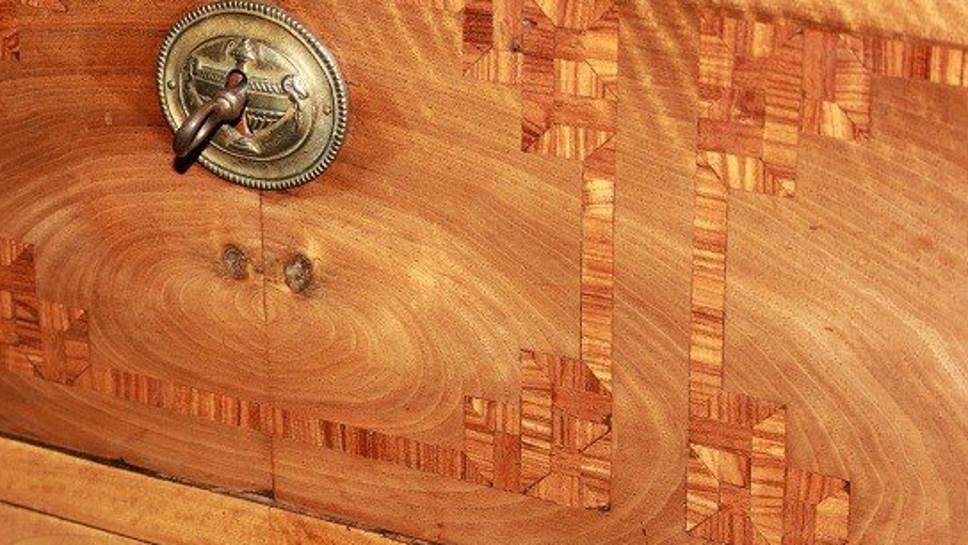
Q1. How wide is the ornate brass hardware near (251, 95), so I know how far to open the claw? Tell me briefly.
A1. roughly 55 mm

Q2. Work out how far the ornate brass hardware near (251, 95) is from the camera's viewpoint. Tell me briefly.
A2. 934 mm from the camera.

